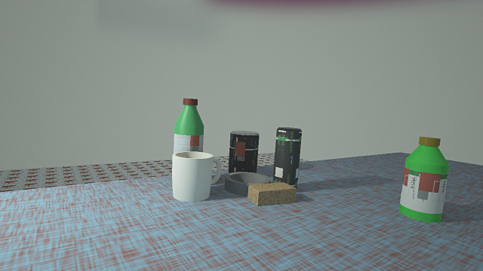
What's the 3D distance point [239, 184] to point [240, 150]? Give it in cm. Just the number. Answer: 14.2
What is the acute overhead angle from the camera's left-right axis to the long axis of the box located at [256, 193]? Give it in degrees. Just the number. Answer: 24
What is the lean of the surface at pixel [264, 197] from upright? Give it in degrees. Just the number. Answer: 0
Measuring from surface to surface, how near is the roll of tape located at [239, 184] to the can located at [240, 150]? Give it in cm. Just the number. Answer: 4.0
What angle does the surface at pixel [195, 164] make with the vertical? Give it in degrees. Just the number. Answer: 0
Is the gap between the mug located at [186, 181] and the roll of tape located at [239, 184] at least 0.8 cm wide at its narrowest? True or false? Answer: true
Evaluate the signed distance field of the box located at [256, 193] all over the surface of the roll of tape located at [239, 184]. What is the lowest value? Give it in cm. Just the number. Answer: 0.8
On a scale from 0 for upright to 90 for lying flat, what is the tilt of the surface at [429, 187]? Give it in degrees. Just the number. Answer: 0
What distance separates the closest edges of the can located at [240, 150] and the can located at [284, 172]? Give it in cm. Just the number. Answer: 8.3
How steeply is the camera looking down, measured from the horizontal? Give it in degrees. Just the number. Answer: 6
